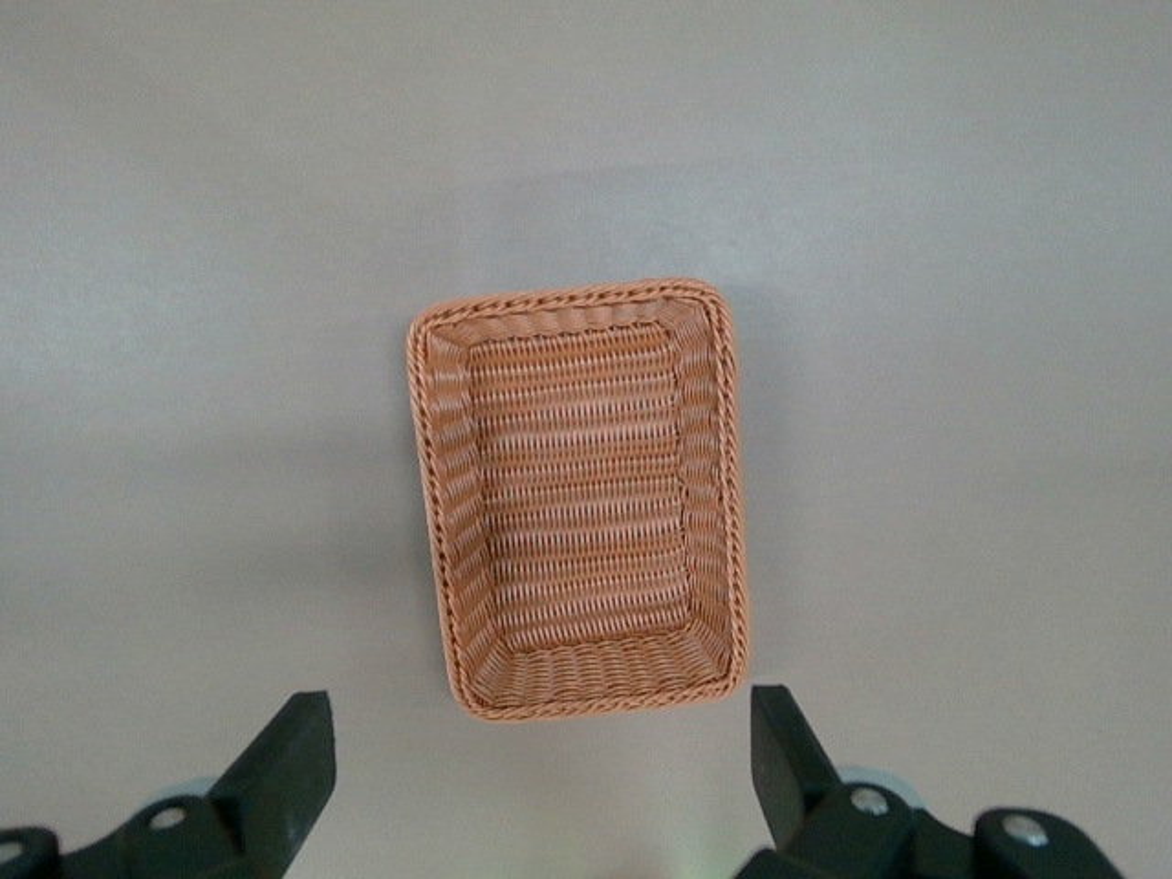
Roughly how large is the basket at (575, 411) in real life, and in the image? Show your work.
Physical size ~ 34.0 cm
Opposite edges: (564, 290), (605, 711)
Size in pixels = sqrt((605 - 564)**2 + (711 - 290)**2) = 423 px
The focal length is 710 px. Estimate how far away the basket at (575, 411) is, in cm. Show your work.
Distance = focal length * physical size / size in pixels = 710 * 34.0 / 423 = 57.1 cm
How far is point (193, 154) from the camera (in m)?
0.565
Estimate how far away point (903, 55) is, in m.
0.557
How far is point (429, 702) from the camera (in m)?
0.644
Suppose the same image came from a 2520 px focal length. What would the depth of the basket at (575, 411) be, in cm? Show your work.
Distance = focal length * physical size / size in pixels = 2520 * 34.0 / 423 = 202.6 cm
